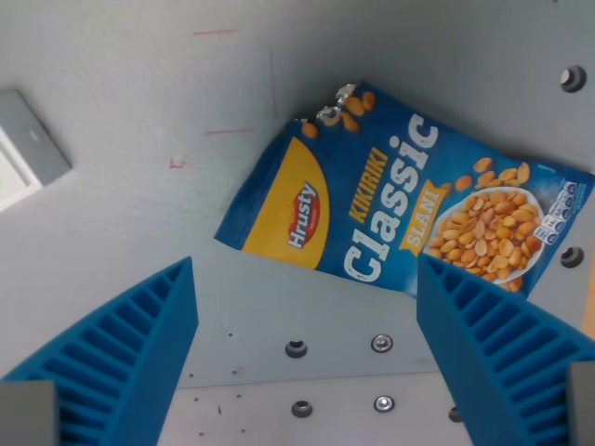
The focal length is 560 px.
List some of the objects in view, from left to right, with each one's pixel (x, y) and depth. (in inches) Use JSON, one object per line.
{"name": "white box", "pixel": [30, 160], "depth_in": 14.3}
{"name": "blue peanut bag", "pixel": [356, 191], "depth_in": 14.9}

